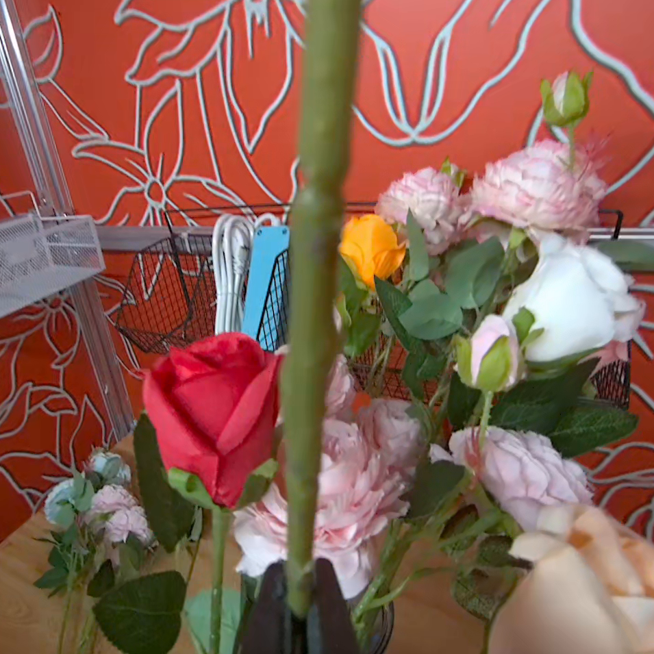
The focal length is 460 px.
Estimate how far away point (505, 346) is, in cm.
19.6
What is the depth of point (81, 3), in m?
0.624
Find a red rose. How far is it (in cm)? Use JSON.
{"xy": [211, 384], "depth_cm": 14.8}
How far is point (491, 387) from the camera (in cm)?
20.1
